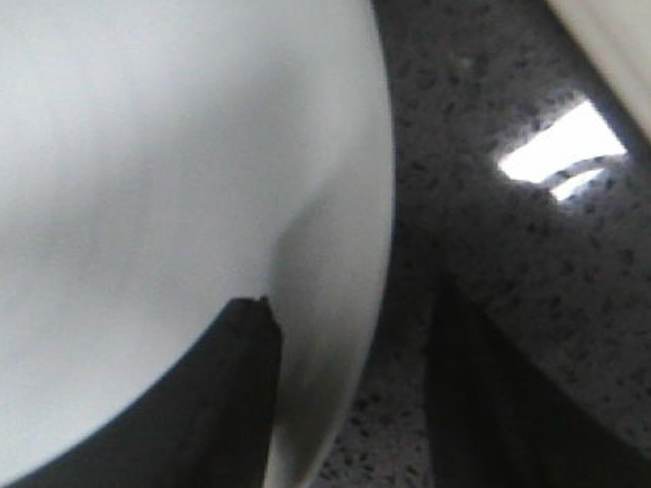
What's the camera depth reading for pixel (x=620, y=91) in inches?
approx. 4.3 in
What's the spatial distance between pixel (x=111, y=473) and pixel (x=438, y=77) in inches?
approx. 2.9 in
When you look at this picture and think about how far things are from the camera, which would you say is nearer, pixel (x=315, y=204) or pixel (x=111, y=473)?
pixel (x=111, y=473)
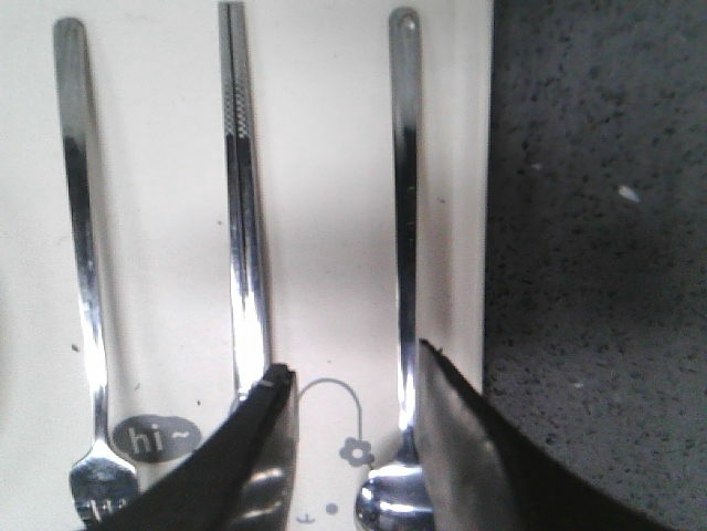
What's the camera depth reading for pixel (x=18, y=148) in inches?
approx. 7.2 in
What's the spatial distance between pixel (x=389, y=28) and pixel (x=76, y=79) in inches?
approx. 4.0 in
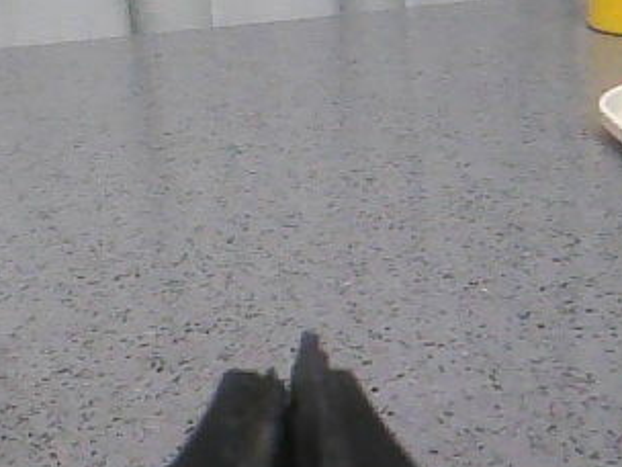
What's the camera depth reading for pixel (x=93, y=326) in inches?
approx. 12.7 in
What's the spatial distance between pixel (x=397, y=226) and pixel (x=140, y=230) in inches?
approx. 4.0 in
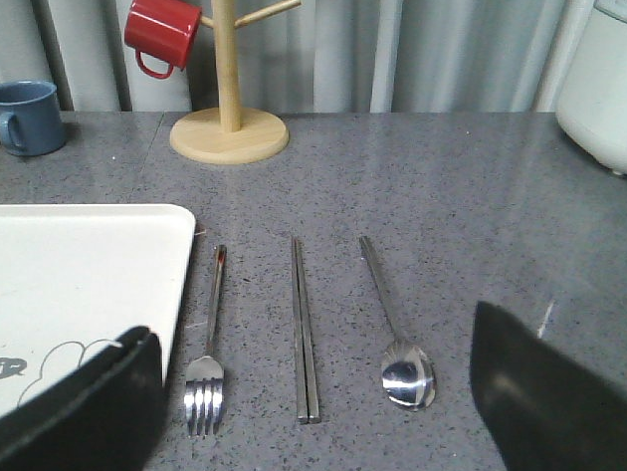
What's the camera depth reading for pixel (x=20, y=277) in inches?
approx. 15.9 in
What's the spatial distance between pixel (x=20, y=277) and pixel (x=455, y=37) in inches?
approx. 23.6 in
